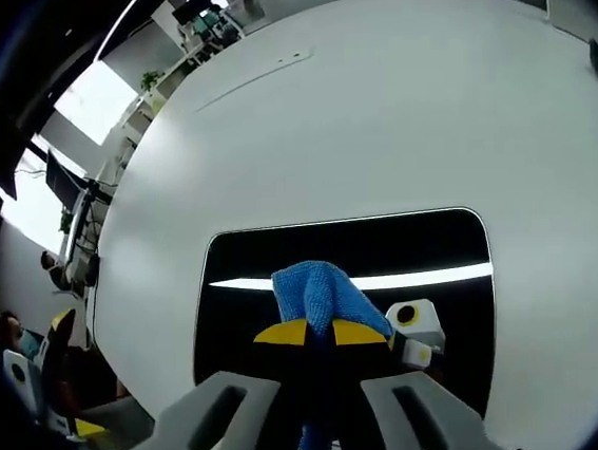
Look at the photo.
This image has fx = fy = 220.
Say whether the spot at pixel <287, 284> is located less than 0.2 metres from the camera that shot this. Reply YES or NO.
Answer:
YES.
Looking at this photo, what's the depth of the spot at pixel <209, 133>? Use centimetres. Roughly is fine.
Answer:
32 centimetres.
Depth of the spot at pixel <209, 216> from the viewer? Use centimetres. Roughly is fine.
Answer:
23 centimetres.
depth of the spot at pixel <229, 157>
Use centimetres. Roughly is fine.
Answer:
26 centimetres.
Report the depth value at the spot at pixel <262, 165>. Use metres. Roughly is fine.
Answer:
0.22 metres.
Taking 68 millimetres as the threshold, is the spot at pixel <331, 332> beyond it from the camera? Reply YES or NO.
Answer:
YES.
